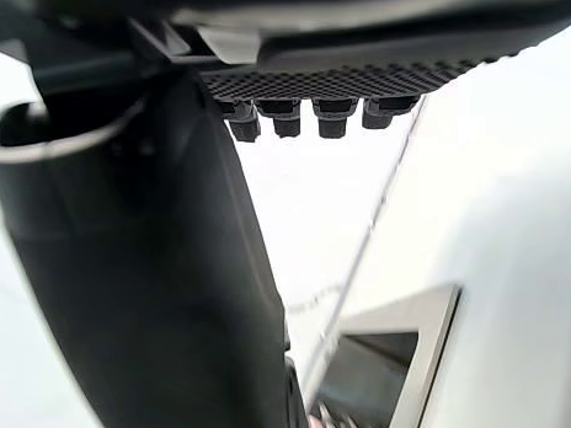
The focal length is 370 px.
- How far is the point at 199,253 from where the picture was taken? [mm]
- Approximately 55 millimetres
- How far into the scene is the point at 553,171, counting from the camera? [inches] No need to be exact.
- Approximately 5 inches
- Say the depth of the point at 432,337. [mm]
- Approximately 146 millimetres
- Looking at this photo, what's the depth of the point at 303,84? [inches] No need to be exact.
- Approximately 3 inches
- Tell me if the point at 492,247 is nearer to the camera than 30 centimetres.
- Yes
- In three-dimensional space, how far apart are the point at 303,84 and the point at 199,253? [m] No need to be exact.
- Approximately 0.04 metres
